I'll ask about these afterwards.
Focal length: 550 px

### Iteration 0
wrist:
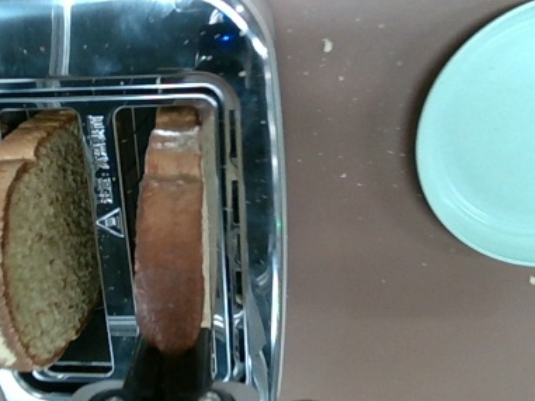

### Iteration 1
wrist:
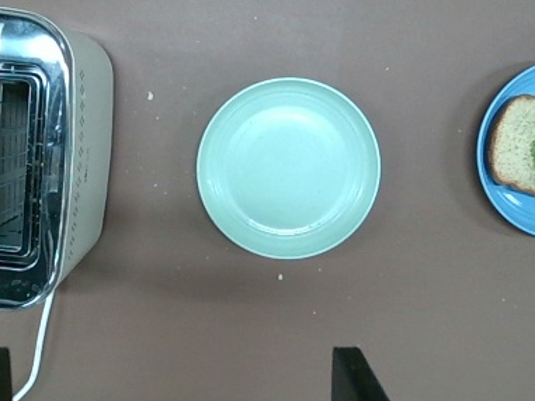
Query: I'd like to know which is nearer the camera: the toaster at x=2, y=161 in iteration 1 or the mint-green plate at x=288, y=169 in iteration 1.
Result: The toaster is the nearer one.
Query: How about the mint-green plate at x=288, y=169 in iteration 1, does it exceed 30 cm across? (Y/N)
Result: N
